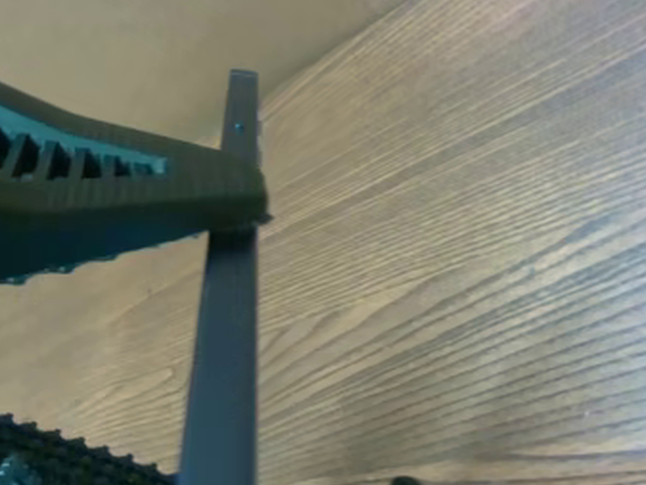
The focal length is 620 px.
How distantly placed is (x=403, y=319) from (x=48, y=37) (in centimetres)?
40.4

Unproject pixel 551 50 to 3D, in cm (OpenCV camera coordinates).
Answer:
(14.7, -12.5, 44.5)

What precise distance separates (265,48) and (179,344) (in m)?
0.285

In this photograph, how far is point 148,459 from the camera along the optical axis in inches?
20.96

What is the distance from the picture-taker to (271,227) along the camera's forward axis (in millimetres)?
549

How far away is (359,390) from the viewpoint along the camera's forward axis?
43.1cm

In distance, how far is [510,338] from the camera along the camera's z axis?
385 millimetres

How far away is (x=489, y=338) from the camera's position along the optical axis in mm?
391

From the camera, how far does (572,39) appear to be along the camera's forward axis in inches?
17.26

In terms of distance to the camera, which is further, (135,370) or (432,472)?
(135,370)

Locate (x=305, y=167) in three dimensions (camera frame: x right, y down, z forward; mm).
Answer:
(-17, -64, 549)

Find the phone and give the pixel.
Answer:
(229, 351)

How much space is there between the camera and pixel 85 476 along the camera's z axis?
0.458ft

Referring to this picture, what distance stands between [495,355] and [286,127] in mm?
299

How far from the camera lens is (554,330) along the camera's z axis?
37.1 centimetres

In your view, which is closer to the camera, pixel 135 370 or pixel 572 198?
pixel 572 198

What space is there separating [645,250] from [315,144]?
0.907 feet

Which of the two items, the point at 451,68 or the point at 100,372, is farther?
the point at 100,372
